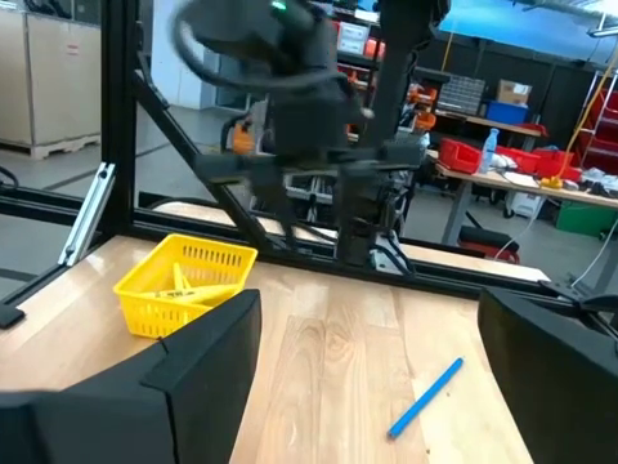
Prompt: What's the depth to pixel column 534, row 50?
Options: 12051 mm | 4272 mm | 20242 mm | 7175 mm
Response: 4272 mm

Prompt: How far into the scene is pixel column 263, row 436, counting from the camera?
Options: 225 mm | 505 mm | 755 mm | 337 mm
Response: 337 mm

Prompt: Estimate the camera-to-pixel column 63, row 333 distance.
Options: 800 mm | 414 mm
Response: 414 mm

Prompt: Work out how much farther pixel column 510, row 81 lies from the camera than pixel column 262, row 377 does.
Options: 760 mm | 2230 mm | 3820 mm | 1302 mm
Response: 3820 mm

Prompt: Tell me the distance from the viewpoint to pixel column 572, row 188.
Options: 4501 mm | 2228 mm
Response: 2228 mm

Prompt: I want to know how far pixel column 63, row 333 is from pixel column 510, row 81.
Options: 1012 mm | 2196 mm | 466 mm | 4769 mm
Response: 4769 mm

